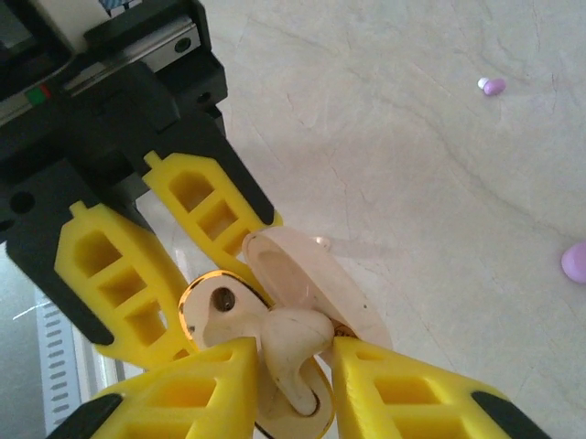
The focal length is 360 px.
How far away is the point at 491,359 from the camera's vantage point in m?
0.32

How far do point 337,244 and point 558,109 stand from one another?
28.1cm

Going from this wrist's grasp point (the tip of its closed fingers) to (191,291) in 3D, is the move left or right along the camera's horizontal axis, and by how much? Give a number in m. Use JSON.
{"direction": "left", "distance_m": 0.028}

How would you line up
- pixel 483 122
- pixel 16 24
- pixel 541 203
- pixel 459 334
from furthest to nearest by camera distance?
pixel 483 122 → pixel 541 203 → pixel 459 334 → pixel 16 24

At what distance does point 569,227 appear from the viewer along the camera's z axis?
348mm

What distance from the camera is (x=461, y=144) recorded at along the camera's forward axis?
15.26 inches

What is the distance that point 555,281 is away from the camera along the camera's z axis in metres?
0.34

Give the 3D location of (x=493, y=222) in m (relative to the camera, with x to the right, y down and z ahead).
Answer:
(0.205, 0.002, 0.359)

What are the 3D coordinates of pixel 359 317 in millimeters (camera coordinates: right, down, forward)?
(17, 23, 87)

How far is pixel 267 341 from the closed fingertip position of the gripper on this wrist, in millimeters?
9

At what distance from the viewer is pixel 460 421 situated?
0.184 ft

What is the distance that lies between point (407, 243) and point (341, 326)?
298 millimetres

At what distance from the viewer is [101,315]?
96 mm

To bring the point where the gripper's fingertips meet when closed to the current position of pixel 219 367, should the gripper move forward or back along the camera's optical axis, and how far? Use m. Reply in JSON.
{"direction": "back", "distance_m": 0.019}

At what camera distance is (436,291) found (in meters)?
0.35

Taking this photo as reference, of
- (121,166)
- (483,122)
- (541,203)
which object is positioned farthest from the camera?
(483,122)

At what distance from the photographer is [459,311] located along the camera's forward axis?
34.0 centimetres

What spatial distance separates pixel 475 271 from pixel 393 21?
0.32 meters

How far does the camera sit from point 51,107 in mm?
92

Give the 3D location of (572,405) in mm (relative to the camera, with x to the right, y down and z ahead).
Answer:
(243, 158, 306)

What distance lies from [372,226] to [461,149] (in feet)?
0.43

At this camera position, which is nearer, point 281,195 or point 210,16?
point 281,195

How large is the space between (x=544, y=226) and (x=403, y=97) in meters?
0.20

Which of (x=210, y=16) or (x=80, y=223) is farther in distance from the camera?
(x=210, y=16)

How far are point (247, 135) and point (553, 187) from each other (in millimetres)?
330

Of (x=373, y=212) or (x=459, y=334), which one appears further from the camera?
(x=373, y=212)

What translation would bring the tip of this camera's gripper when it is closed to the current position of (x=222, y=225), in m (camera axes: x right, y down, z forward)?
(-0.021, -0.034, 0.015)
